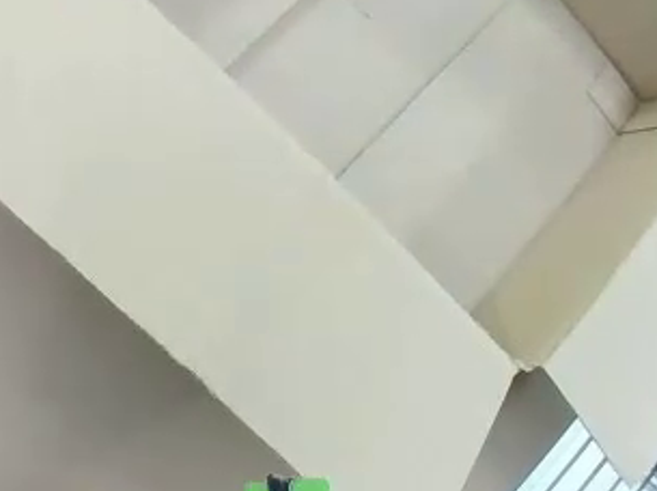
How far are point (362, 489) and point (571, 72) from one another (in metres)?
0.354

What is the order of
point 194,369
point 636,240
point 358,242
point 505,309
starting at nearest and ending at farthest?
point 194,369 < point 358,242 < point 636,240 < point 505,309

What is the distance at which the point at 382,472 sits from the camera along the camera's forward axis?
326 millimetres

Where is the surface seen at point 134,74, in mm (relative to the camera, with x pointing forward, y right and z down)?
(332, -84, -77)

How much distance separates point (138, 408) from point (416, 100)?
0.851 ft

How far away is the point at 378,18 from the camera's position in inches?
19.37

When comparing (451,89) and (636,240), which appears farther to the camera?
(451,89)

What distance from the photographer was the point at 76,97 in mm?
310

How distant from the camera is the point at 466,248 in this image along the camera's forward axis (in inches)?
19.75

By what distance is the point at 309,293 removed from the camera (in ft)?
1.120

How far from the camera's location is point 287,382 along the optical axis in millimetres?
315

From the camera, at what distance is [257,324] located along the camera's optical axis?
31.8 cm

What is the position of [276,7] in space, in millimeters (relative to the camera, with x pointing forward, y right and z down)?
(472, -30, -149)

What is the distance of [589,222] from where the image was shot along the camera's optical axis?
18.76 inches

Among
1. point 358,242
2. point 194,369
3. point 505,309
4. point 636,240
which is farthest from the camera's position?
point 505,309

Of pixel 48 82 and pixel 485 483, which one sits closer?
pixel 48 82

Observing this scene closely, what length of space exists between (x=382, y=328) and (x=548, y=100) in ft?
0.838

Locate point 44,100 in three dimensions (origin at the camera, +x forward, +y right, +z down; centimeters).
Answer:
(29.9, -11.4, -6.1)

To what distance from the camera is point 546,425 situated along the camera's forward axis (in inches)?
20.49

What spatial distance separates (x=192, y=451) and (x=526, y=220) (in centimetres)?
26.5

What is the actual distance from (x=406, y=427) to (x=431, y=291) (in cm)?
7.5

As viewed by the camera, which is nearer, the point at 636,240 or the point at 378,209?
the point at 636,240

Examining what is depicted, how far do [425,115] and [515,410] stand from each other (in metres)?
0.205
